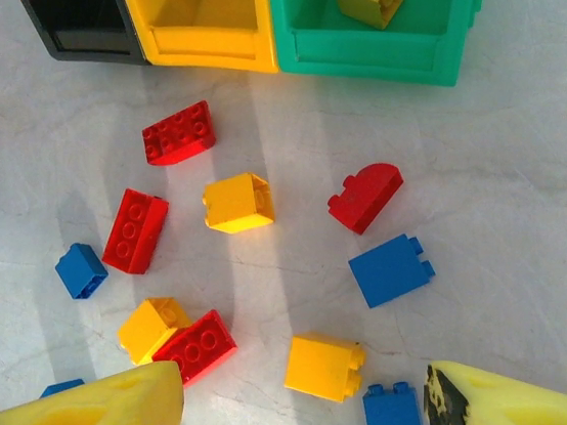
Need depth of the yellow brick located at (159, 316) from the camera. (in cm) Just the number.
29.0
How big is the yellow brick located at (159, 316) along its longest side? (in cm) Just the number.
5.0
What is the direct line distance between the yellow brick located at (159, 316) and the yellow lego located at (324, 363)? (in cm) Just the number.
12.7
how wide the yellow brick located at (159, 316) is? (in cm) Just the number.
3.2
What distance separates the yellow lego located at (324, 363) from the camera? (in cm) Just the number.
24.3
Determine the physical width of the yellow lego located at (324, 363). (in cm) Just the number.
4.5
